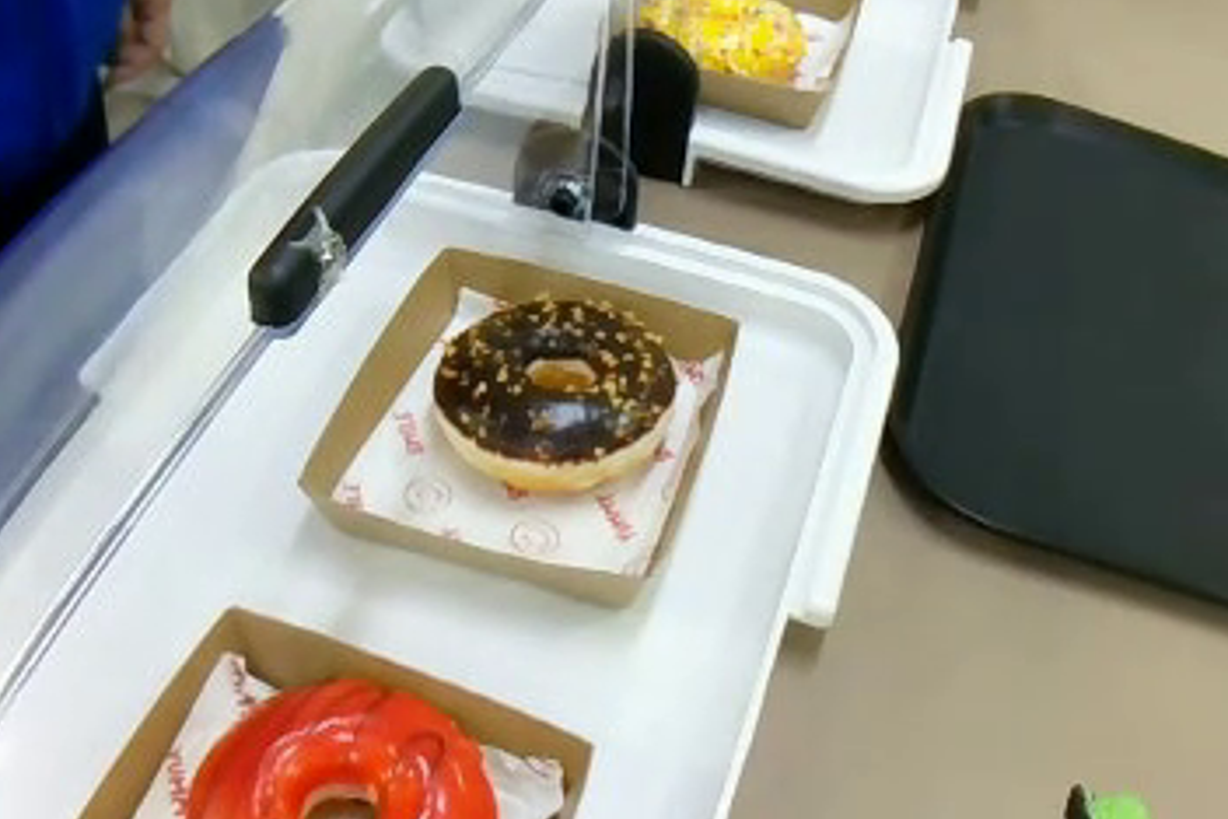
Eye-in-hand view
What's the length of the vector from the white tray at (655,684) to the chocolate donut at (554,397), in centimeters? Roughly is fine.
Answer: 12 cm
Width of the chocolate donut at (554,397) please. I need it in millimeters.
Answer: 92 mm
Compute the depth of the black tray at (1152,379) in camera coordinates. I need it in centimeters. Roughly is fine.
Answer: 56 cm
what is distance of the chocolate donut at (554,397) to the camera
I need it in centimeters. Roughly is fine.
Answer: 48 cm
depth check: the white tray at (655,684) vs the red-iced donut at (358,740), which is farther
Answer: the white tray
